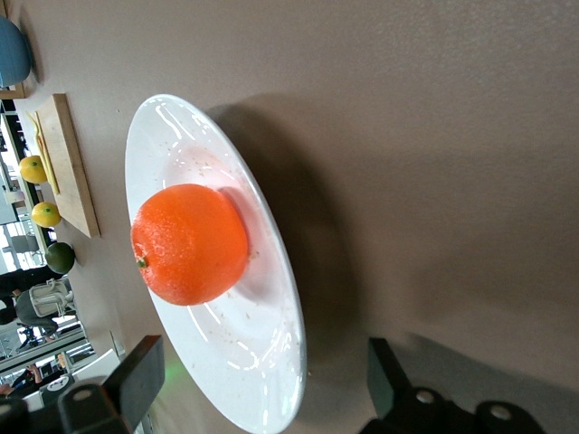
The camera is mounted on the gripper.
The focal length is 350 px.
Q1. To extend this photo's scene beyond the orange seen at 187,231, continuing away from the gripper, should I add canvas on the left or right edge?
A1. Left.

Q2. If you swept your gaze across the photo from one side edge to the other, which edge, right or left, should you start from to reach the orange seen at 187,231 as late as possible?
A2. Right.

